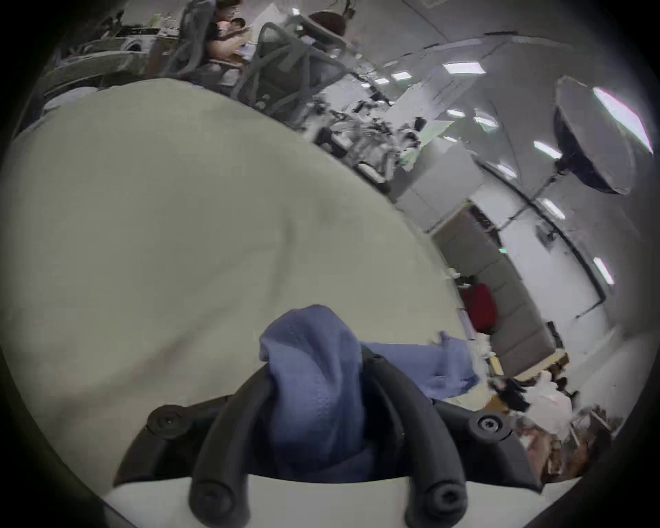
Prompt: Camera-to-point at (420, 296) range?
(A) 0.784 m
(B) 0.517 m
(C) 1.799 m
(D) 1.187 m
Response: (B) 0.517 m

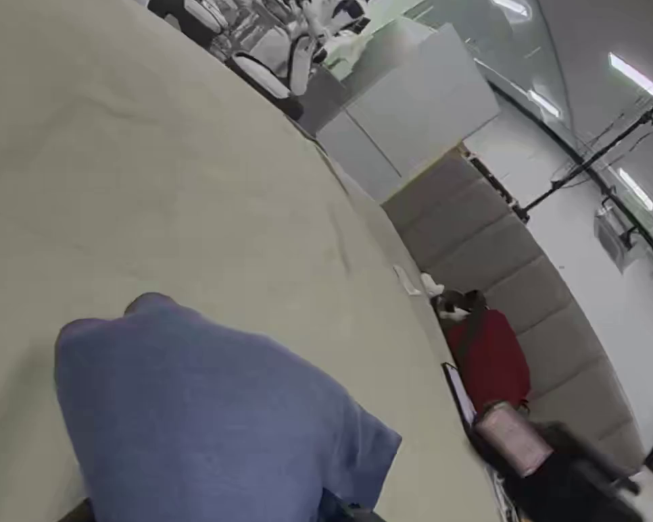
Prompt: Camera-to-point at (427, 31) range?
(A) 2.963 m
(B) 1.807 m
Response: (A) 2.963 m

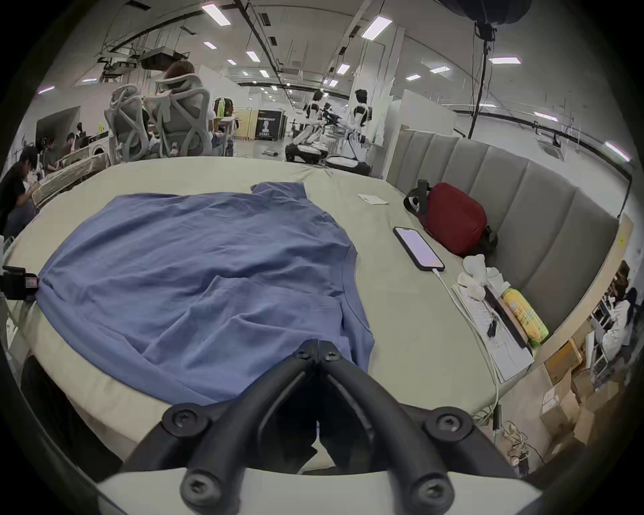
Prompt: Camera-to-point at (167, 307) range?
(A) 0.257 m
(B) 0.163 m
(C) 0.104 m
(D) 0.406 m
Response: (B) 0.163 m

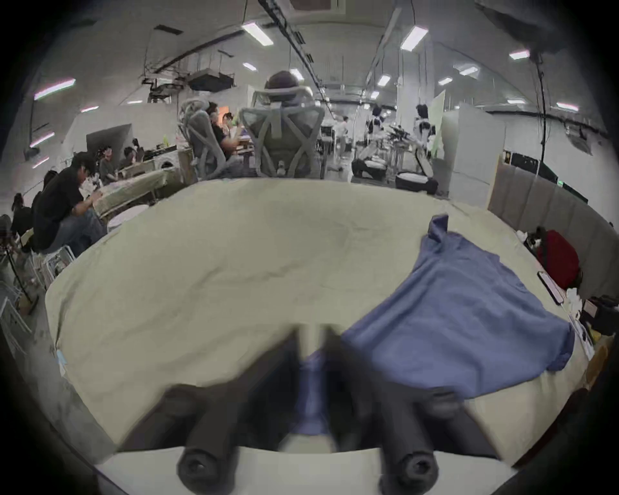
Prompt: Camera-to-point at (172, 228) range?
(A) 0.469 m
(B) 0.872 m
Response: (A) 0.469 m

